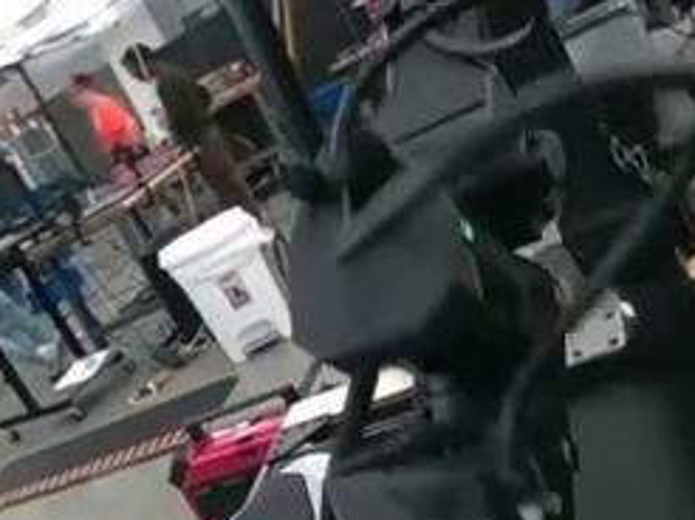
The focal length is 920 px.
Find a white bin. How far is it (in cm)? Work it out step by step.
Pixel: (213, 258)
Opposite edges: (201, 224), (270, 344)
Apparent size = √((270 − 201)² + (344 − 224)²) = 138 px
Actual size ≈ 59.7 cm
Distance = focal length × actual size ÷ apparent size = 920 × 59.7 ÷ 138 = 398.0 cm
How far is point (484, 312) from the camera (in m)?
0.289
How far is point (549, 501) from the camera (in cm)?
30.4
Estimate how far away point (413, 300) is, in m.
0.275
